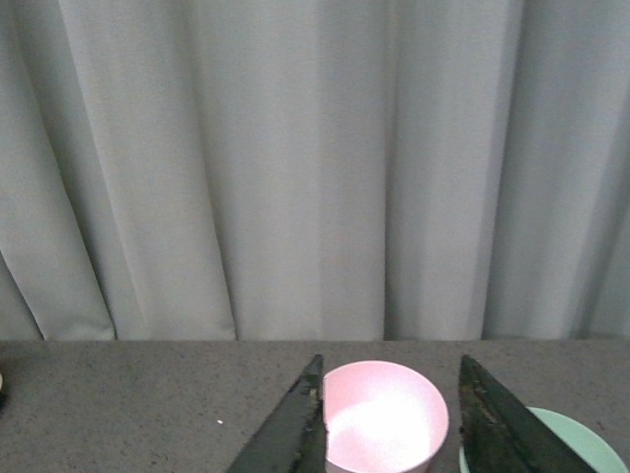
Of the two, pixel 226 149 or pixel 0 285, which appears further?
pixel 0 285

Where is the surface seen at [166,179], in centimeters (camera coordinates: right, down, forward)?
(-13.5, -5.2, 44.6)

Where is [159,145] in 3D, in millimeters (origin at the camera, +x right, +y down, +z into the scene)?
(-136, -79, 430)

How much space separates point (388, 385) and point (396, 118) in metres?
0.248

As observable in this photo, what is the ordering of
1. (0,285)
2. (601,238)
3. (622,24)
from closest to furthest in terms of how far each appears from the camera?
(622,24) → (601,238) → (0,285)

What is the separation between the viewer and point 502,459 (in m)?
0.074

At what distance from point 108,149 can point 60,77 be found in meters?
0.082

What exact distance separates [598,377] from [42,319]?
606mm

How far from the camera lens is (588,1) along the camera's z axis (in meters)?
0.391

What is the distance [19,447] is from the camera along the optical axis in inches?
17.01

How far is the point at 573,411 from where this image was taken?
1.402 ft

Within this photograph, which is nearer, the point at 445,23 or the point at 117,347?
the point at 445,23

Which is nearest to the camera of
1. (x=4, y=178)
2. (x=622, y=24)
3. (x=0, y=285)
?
(x=622, y=24)

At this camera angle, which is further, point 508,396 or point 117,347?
point 117,347

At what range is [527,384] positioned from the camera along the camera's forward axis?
46.2cm

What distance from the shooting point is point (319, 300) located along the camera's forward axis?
0.512 metres

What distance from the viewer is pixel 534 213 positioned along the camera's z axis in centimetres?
49.0

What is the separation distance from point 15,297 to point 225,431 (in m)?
0.293

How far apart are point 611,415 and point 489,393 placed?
43.8 centimetres

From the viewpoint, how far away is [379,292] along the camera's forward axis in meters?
0.511

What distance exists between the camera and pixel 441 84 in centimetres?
41.5

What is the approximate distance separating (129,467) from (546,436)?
1.381ft

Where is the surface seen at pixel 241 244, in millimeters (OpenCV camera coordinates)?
(-75, 8, 498)
